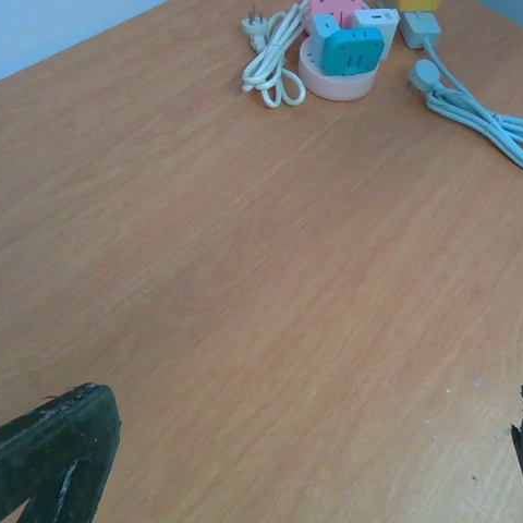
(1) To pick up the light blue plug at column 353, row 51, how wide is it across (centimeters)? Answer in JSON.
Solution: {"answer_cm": 6.8}
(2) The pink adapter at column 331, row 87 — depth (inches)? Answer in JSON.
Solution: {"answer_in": 20.3}
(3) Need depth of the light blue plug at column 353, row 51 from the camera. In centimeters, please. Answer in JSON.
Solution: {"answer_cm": 47.7}
